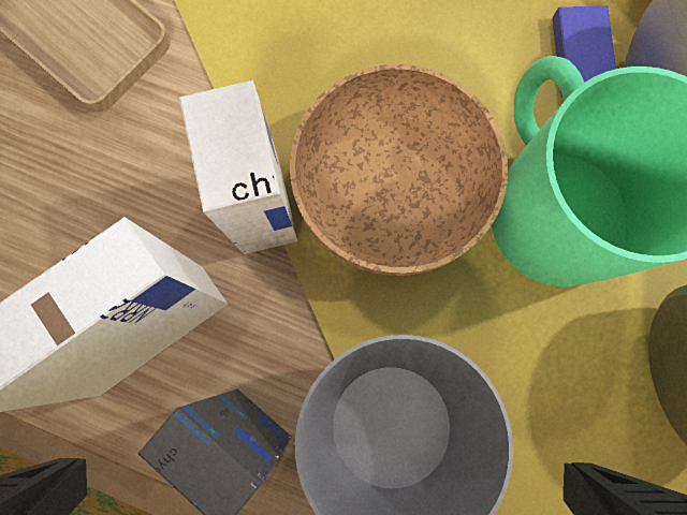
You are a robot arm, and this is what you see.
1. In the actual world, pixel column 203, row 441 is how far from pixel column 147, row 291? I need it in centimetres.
5.5 cm
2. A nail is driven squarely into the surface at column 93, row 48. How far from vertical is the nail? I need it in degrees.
0°
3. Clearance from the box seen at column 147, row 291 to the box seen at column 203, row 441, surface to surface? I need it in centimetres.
4.0 cm
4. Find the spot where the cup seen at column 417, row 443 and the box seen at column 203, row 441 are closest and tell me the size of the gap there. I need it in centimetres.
0.7 cm
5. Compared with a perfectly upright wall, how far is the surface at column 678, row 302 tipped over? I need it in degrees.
0°
